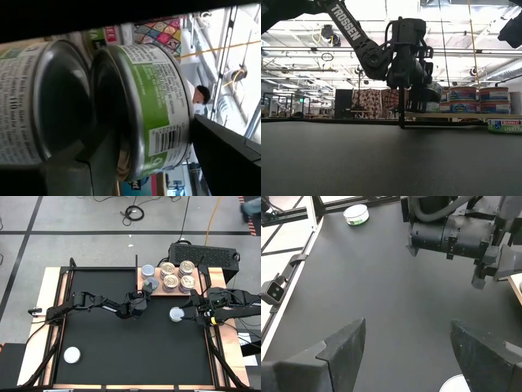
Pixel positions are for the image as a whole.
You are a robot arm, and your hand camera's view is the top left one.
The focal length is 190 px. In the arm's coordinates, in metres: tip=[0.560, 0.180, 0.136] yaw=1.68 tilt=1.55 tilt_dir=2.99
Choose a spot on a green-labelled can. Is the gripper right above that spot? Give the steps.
Green-labelled can: at (148, 100)
Spot straight below the gripper: (64, 129)
Gap right in the image: about -0.022 m (measured in the arm's xy plane; from this camera angle, the point appears right of the landing spot)
Gap up in the image: about -0.006 m (measured in the arm's xy plane; from this camera angle, the point appears above the landing spot)
Image right, in the arm's axes = (cos(yaw), sin(yaw)) = (cos(1.68), sin(1.68)) = (-0.109, 0.994)
Image up, in the arm's axes = (-sin(yaw), cos(yaw)) = (-0.994, -0.109)
Move = gap right * image right + gap up * image up = -0.022 * (-0.109, 0.994) + (-0.006) * (-0.994, -0.109) = (0.008, -0.021) m
Goal = tip + move = (0.560, 0.180) + (0.008, -0.021) = (0.568, 0.159) m
Length of the move = sqrt(0.008^2 + (-0.021)^2) = 0.022 m
Lined up (within 0.02 m)? 0.022 >= 0.02, so no
